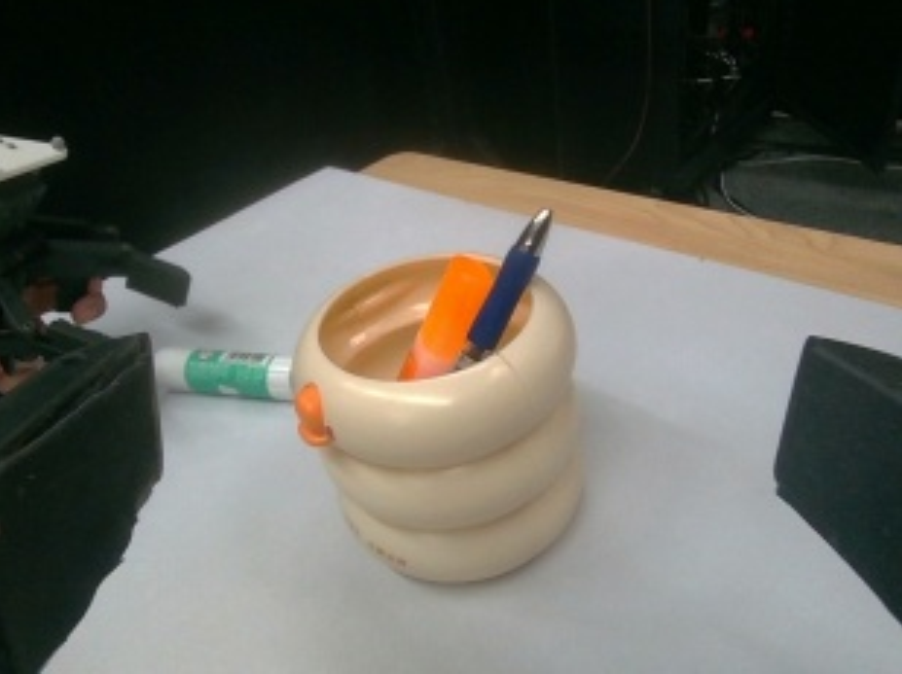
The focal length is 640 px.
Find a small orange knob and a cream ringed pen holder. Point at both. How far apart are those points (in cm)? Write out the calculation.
Small orange knob: at (313, 433), depth ≈ 21.2 cm
Cream ringed pen holder: at (451, 456), depth ≈ 20.0 cm
Gap across the image ≈ 4.5 cm
Depth gap = 21.2 − 20.0 = 1.2 cm
Total distance = √(gap across the image² + depth gap²) = √(4.5² + 1.2²) = 4.7 cm
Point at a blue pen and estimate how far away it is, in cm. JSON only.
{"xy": [518, 272], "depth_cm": 22.1}
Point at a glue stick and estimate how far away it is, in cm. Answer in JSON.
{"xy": [229, 374], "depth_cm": 35.8}
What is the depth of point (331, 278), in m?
0.465
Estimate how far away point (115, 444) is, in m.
0.076
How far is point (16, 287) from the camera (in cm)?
34.0
